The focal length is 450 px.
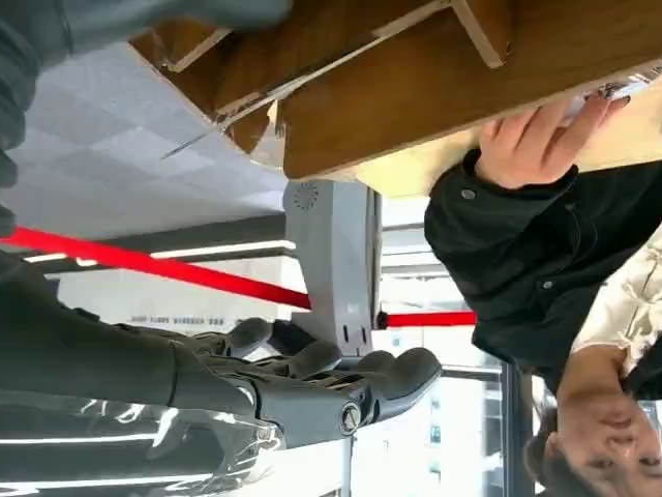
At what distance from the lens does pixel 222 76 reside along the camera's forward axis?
0.183m

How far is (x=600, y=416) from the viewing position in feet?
2.311

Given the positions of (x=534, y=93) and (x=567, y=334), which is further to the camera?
(x=567, y=334)

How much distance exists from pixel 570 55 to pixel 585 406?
0.754 meters

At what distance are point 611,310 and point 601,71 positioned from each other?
2.435 ft

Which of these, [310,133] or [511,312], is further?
[511,312]

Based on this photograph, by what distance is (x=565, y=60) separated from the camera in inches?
4.79

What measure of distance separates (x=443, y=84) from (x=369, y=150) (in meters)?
0.035

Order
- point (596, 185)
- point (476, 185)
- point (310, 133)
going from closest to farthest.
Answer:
point (310, 133) → point (476, 185) → point (596, 185)

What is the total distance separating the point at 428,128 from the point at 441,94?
0.038 feet

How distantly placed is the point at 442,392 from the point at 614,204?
3.567m

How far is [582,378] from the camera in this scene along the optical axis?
0.743 meters

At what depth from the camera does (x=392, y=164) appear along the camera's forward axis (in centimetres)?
53.5

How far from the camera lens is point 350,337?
1342 millimetres

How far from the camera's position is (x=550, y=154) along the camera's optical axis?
0.368 metres

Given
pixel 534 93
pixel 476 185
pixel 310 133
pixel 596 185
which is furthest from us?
pixel 596 185

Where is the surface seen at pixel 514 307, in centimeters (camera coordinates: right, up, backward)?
(29.9, -9.6, -73.8)

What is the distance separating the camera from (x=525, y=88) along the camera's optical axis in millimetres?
129

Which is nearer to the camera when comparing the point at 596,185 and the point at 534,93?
the point at 534,93

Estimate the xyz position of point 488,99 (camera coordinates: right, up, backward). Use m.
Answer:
(0.047, 0.045, -0.136)

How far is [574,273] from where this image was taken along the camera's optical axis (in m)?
0.698

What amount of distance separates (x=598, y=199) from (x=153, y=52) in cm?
66.4

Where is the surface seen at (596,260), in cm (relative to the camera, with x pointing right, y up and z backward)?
(40.6, -1.8, -69.4)
